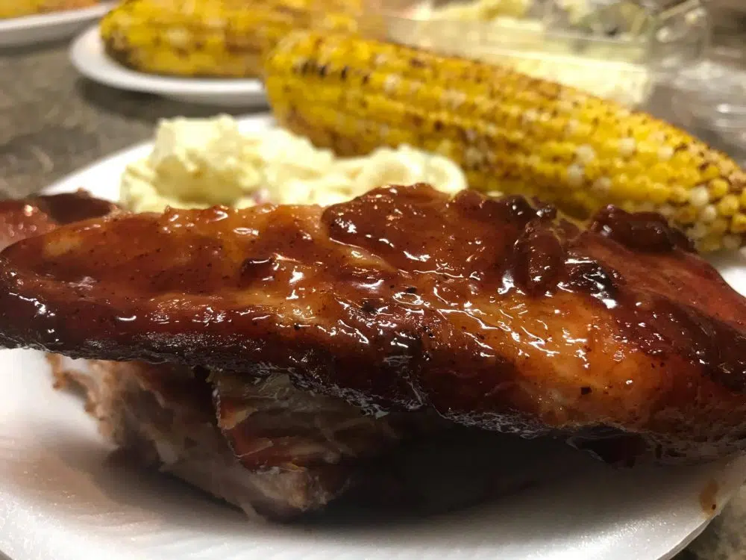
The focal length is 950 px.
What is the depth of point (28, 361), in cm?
39.7
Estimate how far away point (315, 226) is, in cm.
37.0
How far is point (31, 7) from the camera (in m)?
0.78
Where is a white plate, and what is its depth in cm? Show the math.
Pixel: (158, 84)
Endpoints: (70, 56), (265, 104)
Size in pixels = √((265 − 70)² + (104 − 56)²) = 201 px
Actual size ≈ 13.0 cm
Depth = focal length × actual size ÷ size in pixels = 950 × 13.0 ÷ 201 = 61.4 cm
